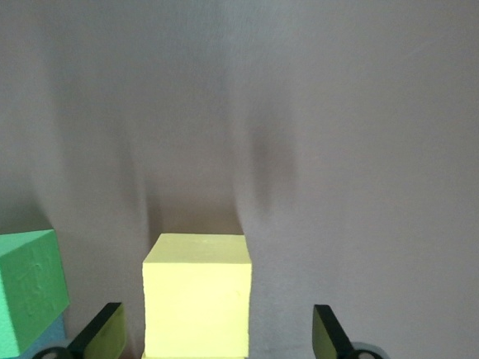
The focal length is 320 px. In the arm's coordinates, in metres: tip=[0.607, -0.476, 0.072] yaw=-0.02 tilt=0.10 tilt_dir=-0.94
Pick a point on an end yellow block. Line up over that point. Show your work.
End yellow block: at (196, 304)
Where the gripper would land: (218, 321)
Error right in the picture ≈ -0.010 m
Error up in the picture ≈ 0.010 m
Picture right, in the arm's axes = (cos(yaw), sin(yaw)) = (cos(-0.02), sin(-0.02)) = (1.000, -0.020)
Picture up, in the arm's axes = (-sin(yaw), cos(yaw)) = (0.020, 1.000)
Move = error right * picture right + error up * picture up = -0.010 * (1.000, -0.020) + 0.010 * (0.020, 1.000) = (-0.010, 0.010) m
New position = tip + move = (0.607, -0.476) + (-0.010, 0.010) = (0.597, -0.466) m
Distance to move = sqrt((-0.010)^2 + 0.010^2) = 0.014 m
Lined up before moving (within 0.02 m)? 0.014 < 0.02, so yes
